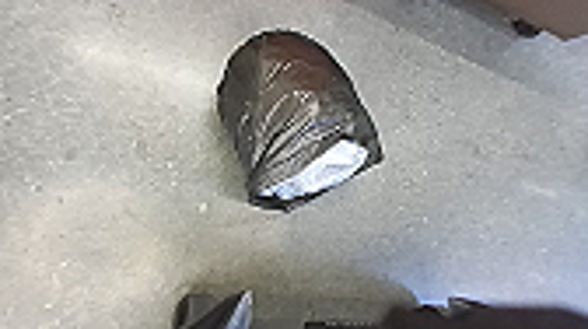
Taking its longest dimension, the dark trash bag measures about 0.337 meters.
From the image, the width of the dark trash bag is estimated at 0.227 meters.
